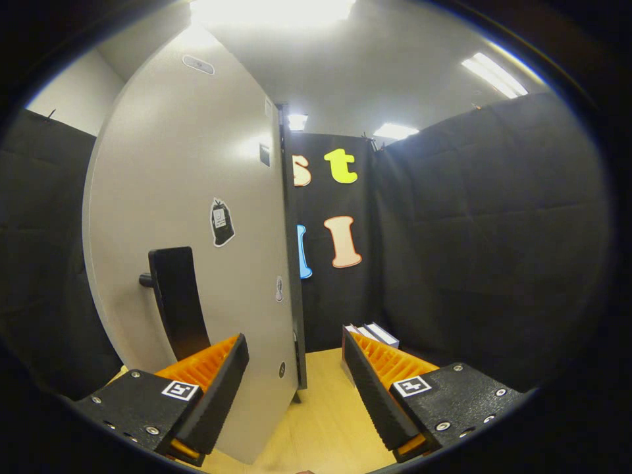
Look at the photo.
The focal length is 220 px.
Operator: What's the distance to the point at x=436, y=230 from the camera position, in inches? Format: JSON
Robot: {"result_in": 36.9}
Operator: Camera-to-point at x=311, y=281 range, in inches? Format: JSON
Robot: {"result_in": 46.9}
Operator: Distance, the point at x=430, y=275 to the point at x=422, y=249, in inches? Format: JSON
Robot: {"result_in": 6.1}
